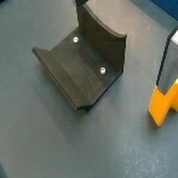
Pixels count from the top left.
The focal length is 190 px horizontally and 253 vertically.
[INFO] camera-to-fixture near column 83, row 63 distance: 346 mm.
[INFO] camera-to-point column 147, row 73 distance: 334 mm.
[INFO] camera-to-point column 83, row 167 distance: 283 mm.
